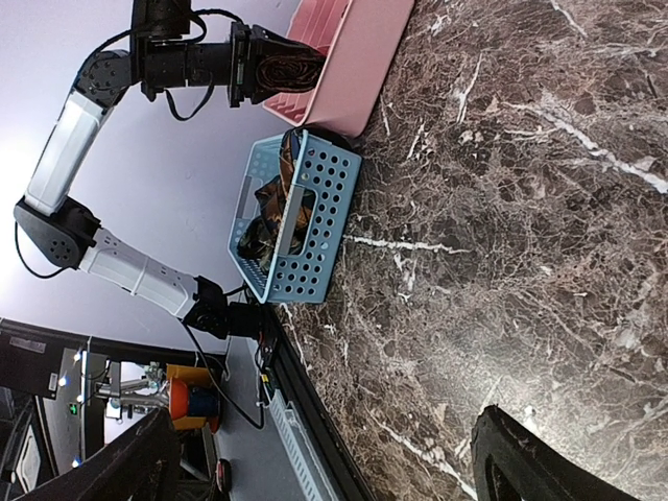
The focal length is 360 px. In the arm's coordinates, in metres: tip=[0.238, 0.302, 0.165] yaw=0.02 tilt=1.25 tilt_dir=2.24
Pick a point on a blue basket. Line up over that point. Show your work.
Blue basket: at (328, 169)
Where the gripper would land: (565, 392)
Gap right in the image ≈ -0.198 m
Gap up in the image ≈ 0.260 m
Image right, in the arm's axes = (cos(yaw), sin(yaw)) = (cos(0.02), sin(0.02)) = (1.000, 0.020)
Image up, in the arm's axes = (-sin(yaw), cos(yaw)) = (-0.020, 1.000)
Move = gap right * image right + gap up * image up = -0.198 * (1.000, 0.020) + 0.260 * (-0.020, 1.000) = (-0.203, 0.256) m
Target = tip + move = (0.238, 0.302) + (-0.203, 0.256) = (0.035, 0.558) m
Distance to move = sqrt((-0.203)^2 + 0.256^2) = 0.327 m
Lined up to begin with (within 0.02 m)? 0.327 >= 0.02, so no
